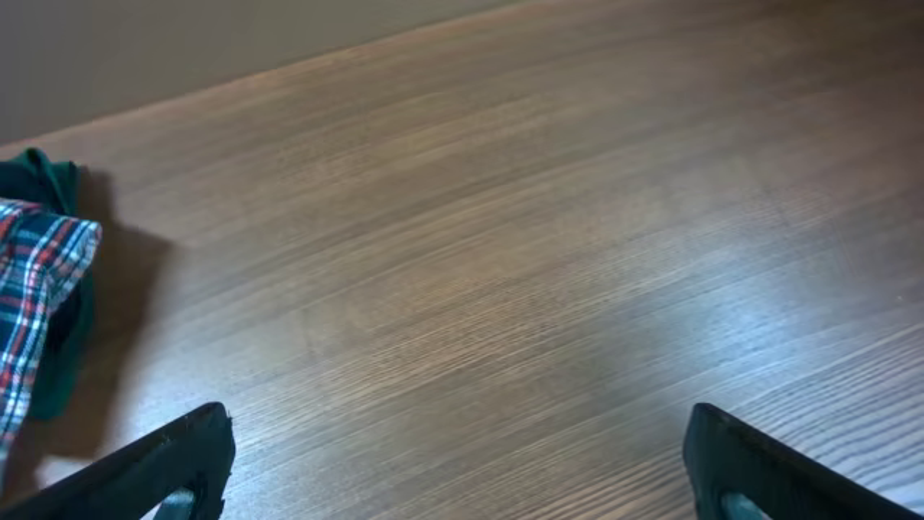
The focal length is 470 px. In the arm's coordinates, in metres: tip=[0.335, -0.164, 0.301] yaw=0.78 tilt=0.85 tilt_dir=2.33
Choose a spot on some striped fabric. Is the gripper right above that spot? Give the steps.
Striped fabric: pixel (49, 240)
Spot straight below the gripper: (454, 447)
Gap right in the picture ≈ -0.311 m
Gap up in the picture ≈ 0.143 m
Picture right, in the arm's axes = (cos(yaw), sin(yaw)) = (cos(0.78), sin(0.78)) = (0.711, 0.703)
Picture up, in the arm's axes = (-sin(yaw), cos(yaw)) = (-0.703, 0.711)
Move = gap right * picture right + gap up * picture up = -0.311 * (0.711, 0.703) + 0.143 * (-0.703, 0.711) = (-0.322, -0.117) m
New position = tip + move = (0.335, -0.164) + (-0.322, -0.117) = (0.013, -0.281) m
Distance to move = sqrt((-0.322)^2 + (-0.117)^2) = 0.343 m
Lined up (within 0.02 m)? 0.343 >= 0.02, so no
